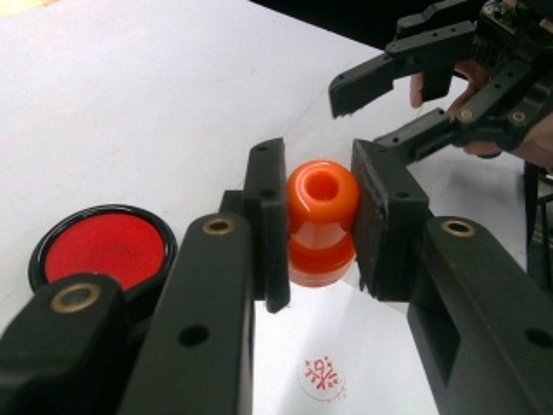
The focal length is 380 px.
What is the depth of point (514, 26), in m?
0.192
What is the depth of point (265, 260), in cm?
8.3
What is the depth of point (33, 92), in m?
0.282
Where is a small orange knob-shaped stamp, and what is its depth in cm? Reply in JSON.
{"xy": [320, 184], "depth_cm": 10.2}
